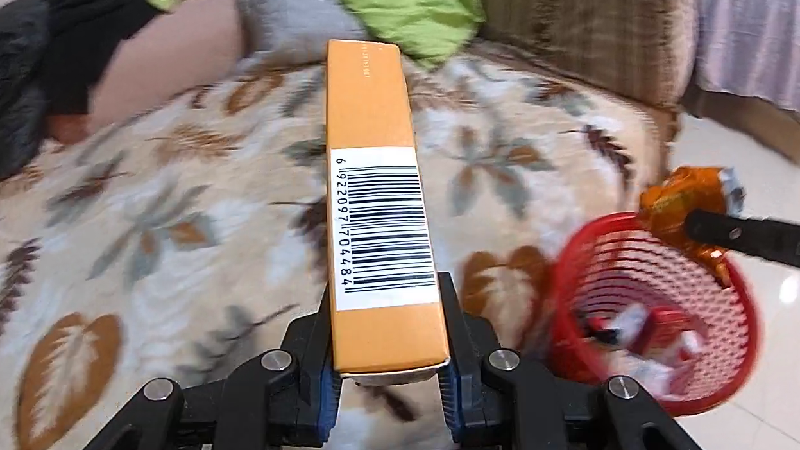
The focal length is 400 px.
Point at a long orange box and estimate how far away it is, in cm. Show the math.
Position in the image: (376, 198)
Edge pixels: (328, 214), (424, 208)
Size in pixels = √((424 - 328)² + (214 - 208)²) = 96 px
Real size ≈ 2.3 cm
Distance = focal length × real size / size in pixels = 400 × 2.3 / 96 = 9.6 cm
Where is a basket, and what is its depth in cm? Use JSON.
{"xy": [649, 320], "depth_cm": 30.9}
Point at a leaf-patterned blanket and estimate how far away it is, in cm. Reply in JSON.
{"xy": [136, 217], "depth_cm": 37.2}
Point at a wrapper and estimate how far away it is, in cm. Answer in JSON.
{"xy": [681, 205], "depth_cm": 18.6}
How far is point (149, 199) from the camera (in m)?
0.40
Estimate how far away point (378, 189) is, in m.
0.10
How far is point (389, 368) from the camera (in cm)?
7.4
